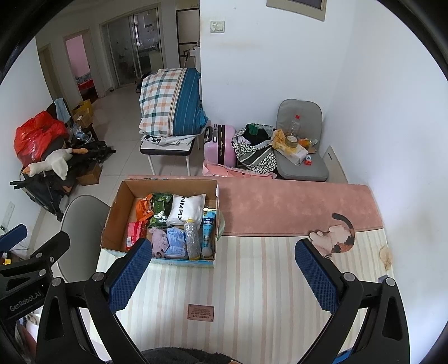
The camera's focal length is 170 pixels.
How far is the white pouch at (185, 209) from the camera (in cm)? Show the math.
Actual size ≈ 10.2 cm
Opposite edges: (171, 208), (202, 212)
Size in pixels = √((202 - 171)² + (212 - 208)²) = 31 px
Depth = focal length × actual size / size in pixels = 170 × 10.2 / 31 = 55.9 cm
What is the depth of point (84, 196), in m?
0.526
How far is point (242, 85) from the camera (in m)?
1.068
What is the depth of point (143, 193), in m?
0.603
